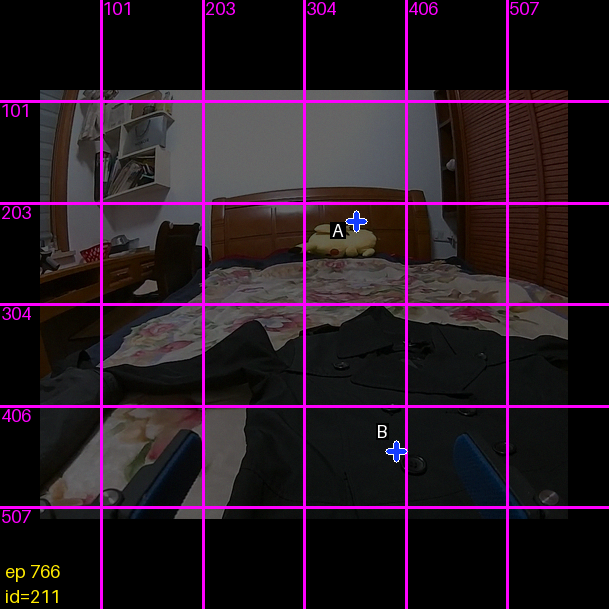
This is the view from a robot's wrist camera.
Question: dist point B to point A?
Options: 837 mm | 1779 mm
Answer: 1779 mm

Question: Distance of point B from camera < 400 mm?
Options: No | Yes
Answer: Yes

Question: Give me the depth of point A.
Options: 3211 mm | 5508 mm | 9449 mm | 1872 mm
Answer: 1872 mm

